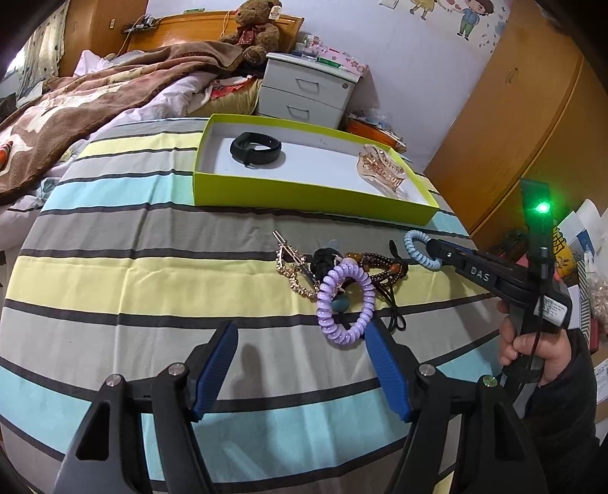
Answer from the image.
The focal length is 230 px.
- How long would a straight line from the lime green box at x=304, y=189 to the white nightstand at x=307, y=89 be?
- About 35.5 in.
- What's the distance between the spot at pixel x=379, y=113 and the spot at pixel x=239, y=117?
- About 48.0 in.
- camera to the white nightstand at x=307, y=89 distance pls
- About 31.4 in.
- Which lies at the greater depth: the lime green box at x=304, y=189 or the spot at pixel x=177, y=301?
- The lime green box at x=304, y=189.
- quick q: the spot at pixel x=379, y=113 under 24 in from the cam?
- No.
